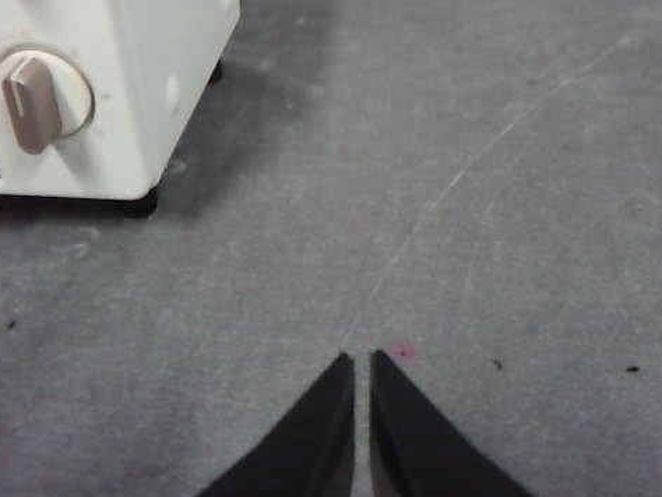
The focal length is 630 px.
Please report the distance between the lens and the spot at column 104, row 420. Give it in inches. Leave out the unit. -> 9.1
Please report the distance between the lens and the oven located at column 140, row 0. Give it in inches. Leave out the unit. -> 9.8
Please report the distance between the lens and the spot at column 333, row 492. Give it in inches. Leave out the unit. -> 3.6
Please report the distance between the lens and the spot at column 224, row 366. Give it in inches. Leave out the unit. -> 9.8
Please report the distance between the lens and the spot at column 306, row 282. Give it in inches. Leave out the unit. -> 11.1
Please report the distance between the lens and the spot at column 437, row 148. Give it in inches. Leave out the unit. -> 14.4
Say how far the spot at column 437, row 148 is from the spot at column 270, row 390. Give it in inches. Leave out the unit. -> 7.4
Tell me the distance from the camera to the spot at column 423, row 349. Give it in inches. Leave out the unit. -> 10.0
